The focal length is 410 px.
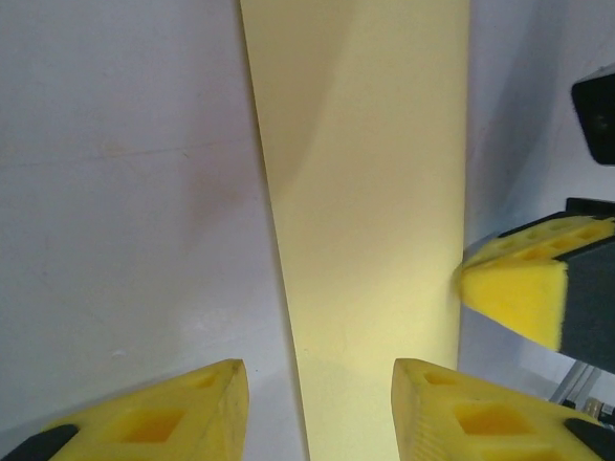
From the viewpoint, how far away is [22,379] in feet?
0.256

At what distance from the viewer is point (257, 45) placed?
0.098 metres

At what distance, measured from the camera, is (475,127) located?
182 mm

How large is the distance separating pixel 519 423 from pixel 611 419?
608mm

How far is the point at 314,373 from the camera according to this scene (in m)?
0.138

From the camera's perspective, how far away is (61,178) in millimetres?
76

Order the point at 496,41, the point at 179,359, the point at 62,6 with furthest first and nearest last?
the point at 496,41 → the point at 179,359 → the point at 62,6

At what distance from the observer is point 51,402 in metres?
0.083

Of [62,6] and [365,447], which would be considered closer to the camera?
[62,6]

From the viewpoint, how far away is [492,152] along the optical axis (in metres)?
0.200

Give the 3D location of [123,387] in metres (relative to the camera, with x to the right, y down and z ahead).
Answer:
(-0.041, 0.035, 0.092)

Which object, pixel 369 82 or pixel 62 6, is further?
pixel 369 82

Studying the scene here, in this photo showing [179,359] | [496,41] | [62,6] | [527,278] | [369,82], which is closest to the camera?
[62,6]

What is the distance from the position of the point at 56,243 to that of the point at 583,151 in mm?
355

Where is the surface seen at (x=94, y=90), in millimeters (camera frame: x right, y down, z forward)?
(-40, -26, 77)

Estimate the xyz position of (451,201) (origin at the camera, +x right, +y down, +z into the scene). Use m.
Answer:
(0.063, -0.013, 0.180)

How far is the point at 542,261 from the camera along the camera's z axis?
15.4cm

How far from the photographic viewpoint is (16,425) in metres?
0.079

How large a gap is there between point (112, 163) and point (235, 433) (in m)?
0.059

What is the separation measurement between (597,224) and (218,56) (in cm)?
16.2

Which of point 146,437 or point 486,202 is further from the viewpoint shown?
point 486,202

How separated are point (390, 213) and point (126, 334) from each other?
96 mm

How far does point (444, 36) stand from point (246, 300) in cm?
12.0
